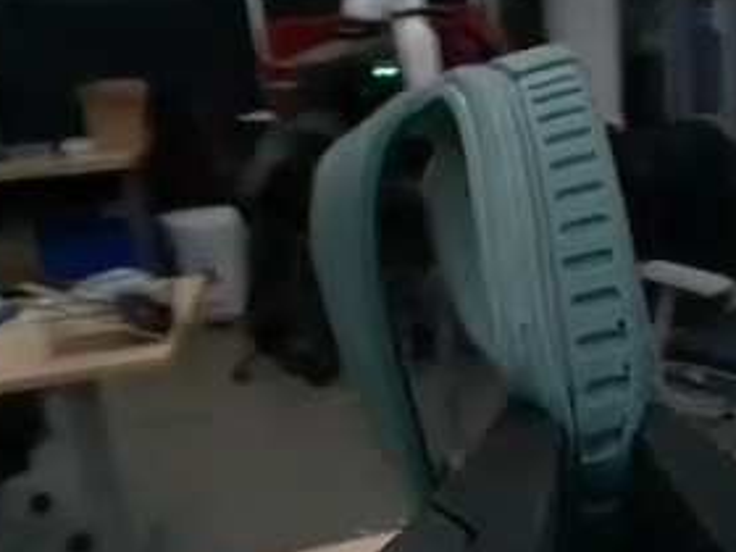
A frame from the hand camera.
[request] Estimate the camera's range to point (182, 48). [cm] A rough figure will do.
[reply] Roughly 449 centimetres from the viewpoint.
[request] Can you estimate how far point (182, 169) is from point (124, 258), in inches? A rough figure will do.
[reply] Straight line: 21 inches.
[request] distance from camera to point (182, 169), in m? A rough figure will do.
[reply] 4.50 metres, roughly.
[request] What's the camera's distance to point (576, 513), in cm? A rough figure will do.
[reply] It's about 10 centimetres away.
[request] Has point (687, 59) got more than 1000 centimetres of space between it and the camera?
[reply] No
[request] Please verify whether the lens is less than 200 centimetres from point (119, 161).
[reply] No
